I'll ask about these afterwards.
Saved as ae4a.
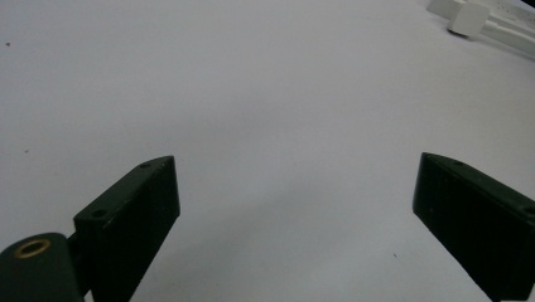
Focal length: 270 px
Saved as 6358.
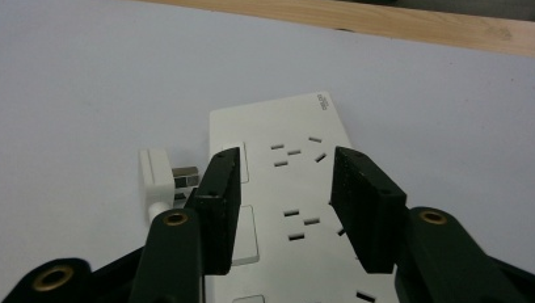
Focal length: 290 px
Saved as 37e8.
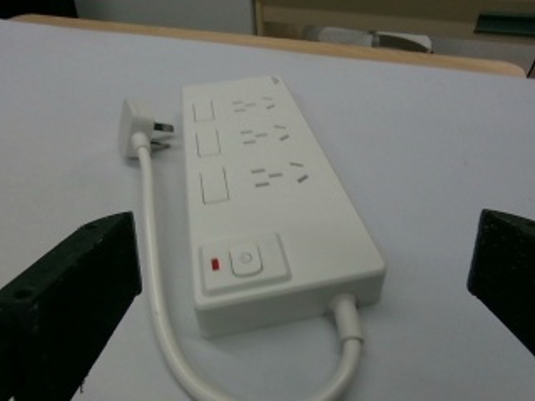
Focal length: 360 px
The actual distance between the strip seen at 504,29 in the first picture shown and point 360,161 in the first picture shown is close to 33.7 cm.
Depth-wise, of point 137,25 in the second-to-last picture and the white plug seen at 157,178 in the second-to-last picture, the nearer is the white plug seen at 157,178 in the second-to-last picture.
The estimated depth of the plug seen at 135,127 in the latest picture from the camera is 25.0 cm.
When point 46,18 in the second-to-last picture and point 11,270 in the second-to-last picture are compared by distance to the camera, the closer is point 11,270 in the second-to-last picture.
